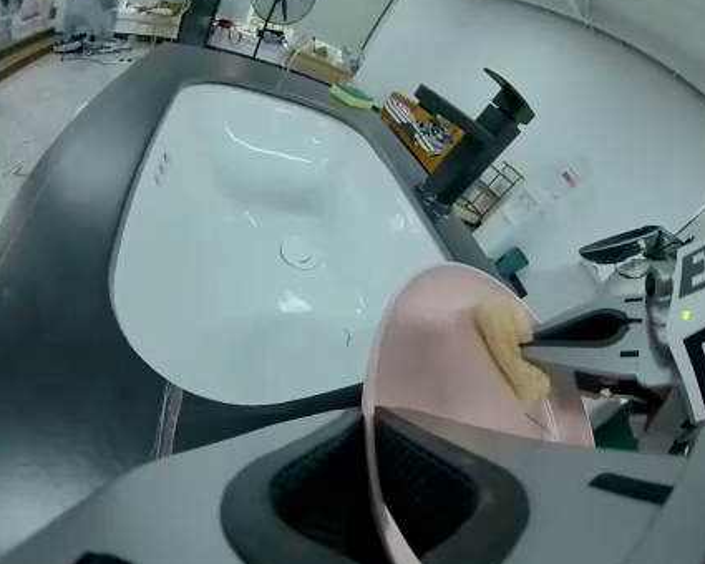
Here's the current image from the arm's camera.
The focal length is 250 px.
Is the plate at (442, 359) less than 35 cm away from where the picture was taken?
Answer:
Yep.
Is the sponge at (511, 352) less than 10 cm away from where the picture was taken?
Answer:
Nope.
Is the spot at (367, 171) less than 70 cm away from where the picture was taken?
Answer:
Yep.
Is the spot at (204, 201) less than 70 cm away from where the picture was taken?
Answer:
Yep.
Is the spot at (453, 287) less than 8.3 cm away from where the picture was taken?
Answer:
Nope.
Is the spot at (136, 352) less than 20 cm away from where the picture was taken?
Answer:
Yep.
